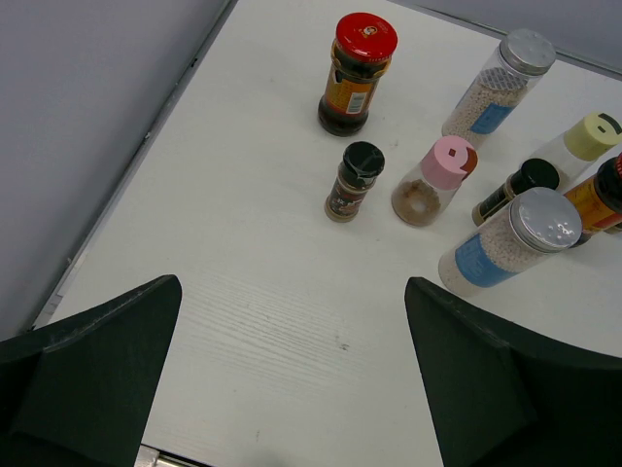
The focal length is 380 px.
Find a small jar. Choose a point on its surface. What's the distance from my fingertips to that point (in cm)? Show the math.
Where the fingertips would meet: pixel (292, 283), depth ~ 14.9 cm
Small jar: pixel (523, 55), depth ~ 38.2 cm
Ahead = object depth - fingertip depth = 38.2 - 14.9 = 23.3 cm
Right of the fingertips ~ 22.6 cm
Down from the fingertips ~ -20.4 cm
Straight-line distance = sqrt(ahead**2 + right**2 + down**2) = sqrt(23.3**2 + 22.6**2 + (-20.4)**2) = 38.3 cm
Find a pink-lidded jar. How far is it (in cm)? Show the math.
Pixel: (426, 190)
Edges: (401, 218), (469, 143)
Size in the image = sqrt((469 - 401)**2 + (218 - 143)**2) = 101 px
True size ~ 11.3 cm
Depth = focal length * true size / size in the image = 380 * 11.3 / 101 = 42.5 cm
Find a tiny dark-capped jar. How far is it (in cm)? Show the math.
Pixel: (362, 165)
Edges: (337, 174), (368, 190)
Size in the image = sqrt((368 - 337)**2 + (190 - 174)**2) = 35 px
True size ~ 3.5 cm
Depth = focal length * true size / size in the image = 380 * 3.5 / 35 = 38.0 cm
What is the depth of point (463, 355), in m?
0.096
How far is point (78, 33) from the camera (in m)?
0.346
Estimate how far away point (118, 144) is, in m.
0.460
